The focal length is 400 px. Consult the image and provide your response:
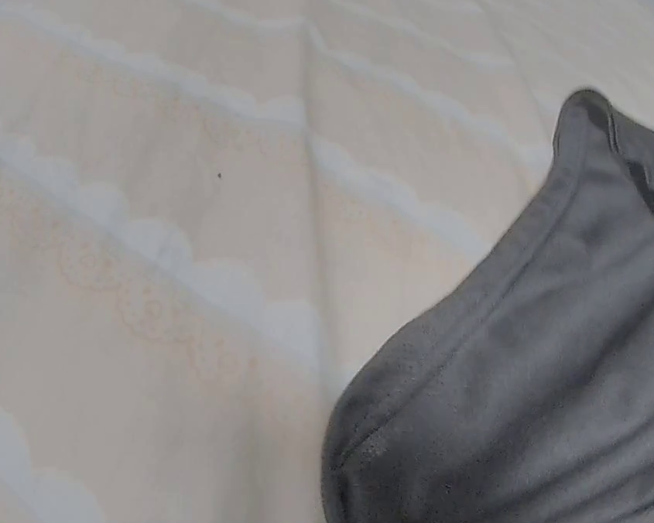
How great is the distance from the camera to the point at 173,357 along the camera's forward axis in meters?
0.106

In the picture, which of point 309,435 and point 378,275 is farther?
point 378,275

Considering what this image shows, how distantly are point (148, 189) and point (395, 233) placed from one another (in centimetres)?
8.9

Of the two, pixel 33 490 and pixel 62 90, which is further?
pixel 62 90

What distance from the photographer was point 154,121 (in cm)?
15.9

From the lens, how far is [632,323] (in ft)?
0.430

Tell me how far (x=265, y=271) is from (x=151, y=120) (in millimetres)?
89

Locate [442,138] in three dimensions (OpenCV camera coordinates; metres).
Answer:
(0.052, -0.058, 0.182)

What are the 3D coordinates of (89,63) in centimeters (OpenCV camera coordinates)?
(-11.8, -10.3, 17.9)

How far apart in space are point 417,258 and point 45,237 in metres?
0.128

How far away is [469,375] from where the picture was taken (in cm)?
11.0

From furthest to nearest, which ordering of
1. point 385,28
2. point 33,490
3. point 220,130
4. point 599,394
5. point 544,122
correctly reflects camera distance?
point 385,28 → point 544,122 → point 220,130 → point 599,394 → point 33,490

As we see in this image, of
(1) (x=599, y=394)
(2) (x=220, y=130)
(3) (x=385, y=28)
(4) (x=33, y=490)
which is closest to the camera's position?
(4) (x=33, y=490)

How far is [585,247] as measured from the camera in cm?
14.7

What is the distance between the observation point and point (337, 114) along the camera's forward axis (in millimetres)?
178

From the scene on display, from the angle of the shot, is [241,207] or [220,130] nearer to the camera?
[241,207]

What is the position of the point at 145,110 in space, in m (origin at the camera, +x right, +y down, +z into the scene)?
(-0.077, -0.066, 0.163)

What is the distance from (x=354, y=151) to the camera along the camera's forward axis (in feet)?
0.543

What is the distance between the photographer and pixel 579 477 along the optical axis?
0.098 m

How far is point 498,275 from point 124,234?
12.6 centimetres

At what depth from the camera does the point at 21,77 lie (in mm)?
167

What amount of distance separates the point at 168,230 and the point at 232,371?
0.176 feet

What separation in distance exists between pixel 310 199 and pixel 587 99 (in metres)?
0.195
